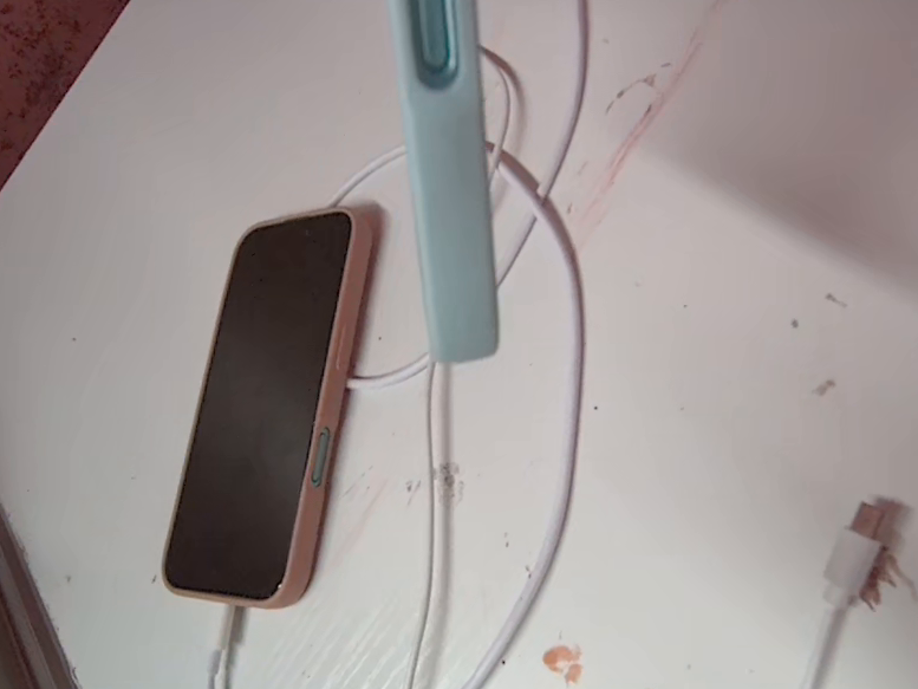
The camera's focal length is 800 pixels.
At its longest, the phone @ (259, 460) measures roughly 5.8in.
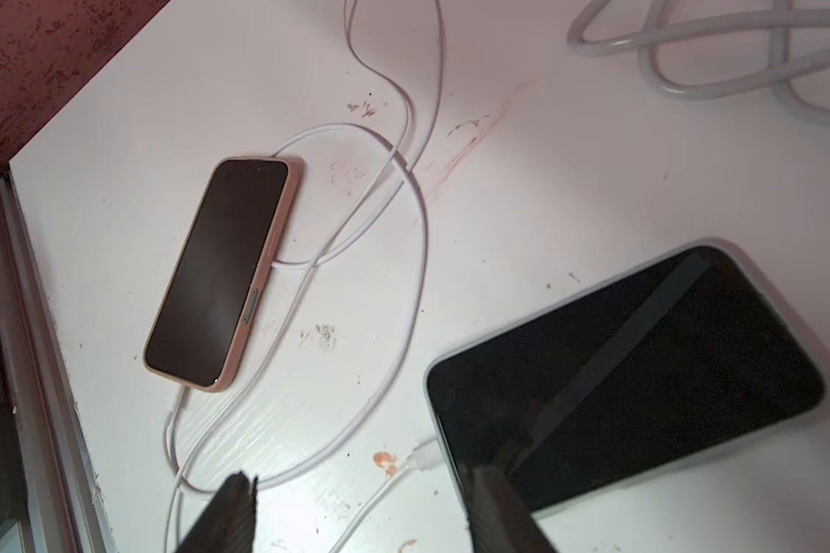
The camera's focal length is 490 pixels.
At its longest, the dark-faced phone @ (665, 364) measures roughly 5.8in.
